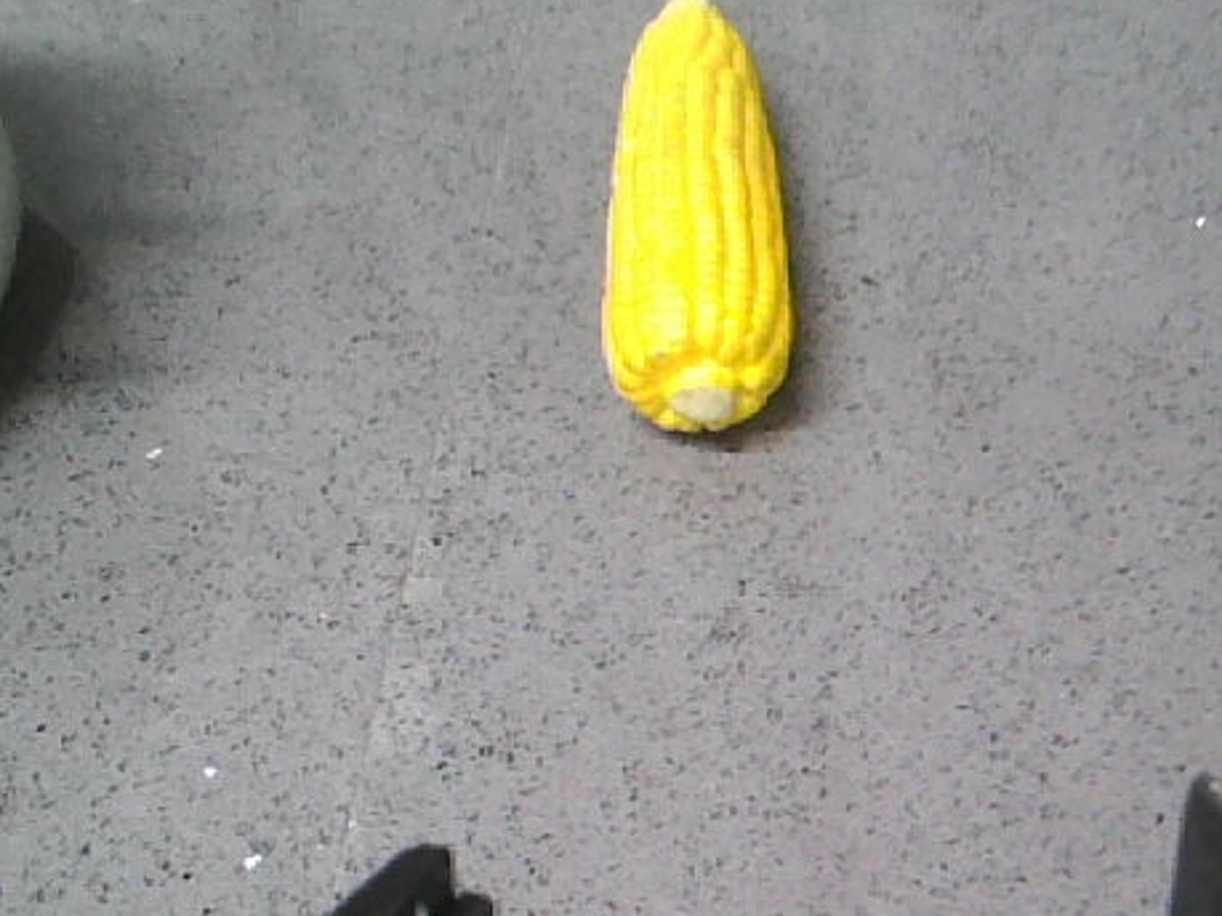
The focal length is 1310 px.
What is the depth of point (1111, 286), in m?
0.40
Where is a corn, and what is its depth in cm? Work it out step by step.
Position in the image: (701, 294)
Opposite edges: (611, 213), (781, 213)
Span in the image = 781 − 611 = 170 px
Physical span ≈ 4.8 cm
Depth = focal length × physical span / span in the image = 1310 × 4.8 / 170 = 37.0 cm
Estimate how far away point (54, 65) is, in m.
0.48
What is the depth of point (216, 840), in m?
0.31
